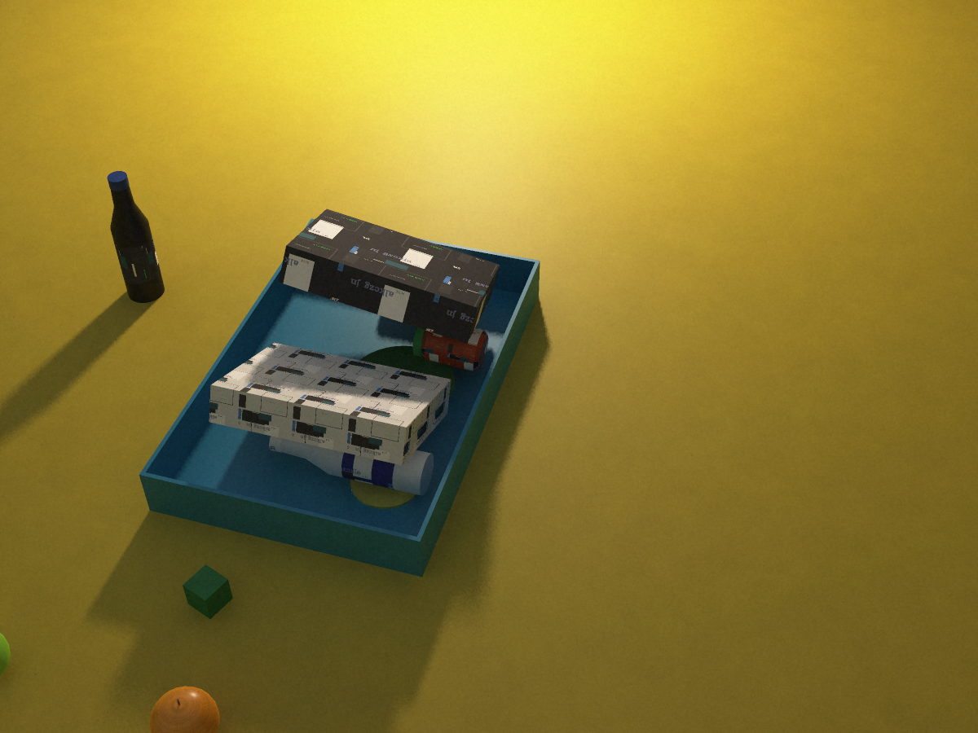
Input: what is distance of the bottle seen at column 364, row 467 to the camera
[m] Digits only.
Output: 1.67
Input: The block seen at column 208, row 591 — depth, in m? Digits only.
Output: 1.53
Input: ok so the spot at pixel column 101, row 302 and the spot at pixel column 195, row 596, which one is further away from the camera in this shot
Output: spot at pixel column 101, row 302
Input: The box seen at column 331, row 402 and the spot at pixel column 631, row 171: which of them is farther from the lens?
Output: spot at pixel column 631, row 171
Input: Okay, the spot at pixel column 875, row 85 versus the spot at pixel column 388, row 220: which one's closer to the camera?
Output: spot at pixel column 388, row 220
